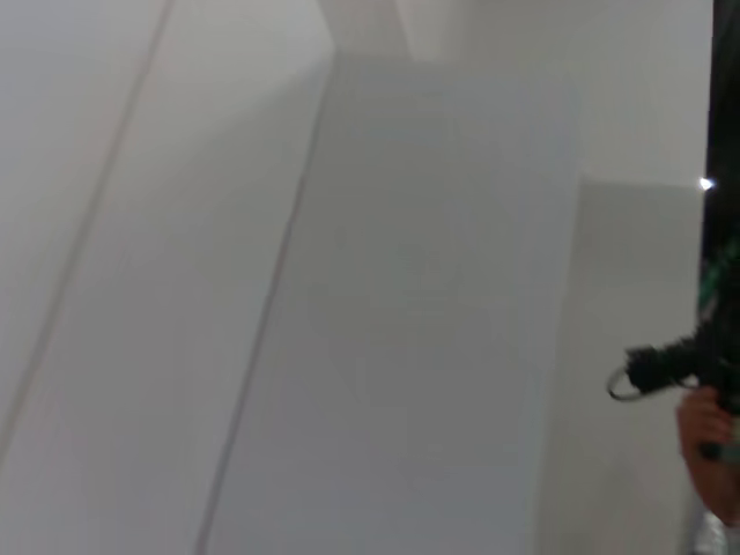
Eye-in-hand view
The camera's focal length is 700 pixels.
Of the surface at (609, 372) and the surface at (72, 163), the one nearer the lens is the surface at (72, 163).
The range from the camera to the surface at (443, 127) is 99 cm.
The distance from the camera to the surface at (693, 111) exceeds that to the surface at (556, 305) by 106 cm.
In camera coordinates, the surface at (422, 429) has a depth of 86 cm.
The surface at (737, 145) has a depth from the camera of 361 cm.
